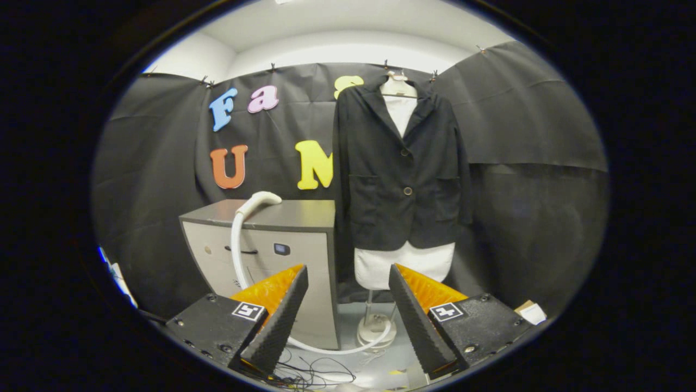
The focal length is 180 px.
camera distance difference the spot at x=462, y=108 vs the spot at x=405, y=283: 59.7 cm
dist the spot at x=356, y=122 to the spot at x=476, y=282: 112.3 cm
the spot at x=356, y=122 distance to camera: 48.5 cm
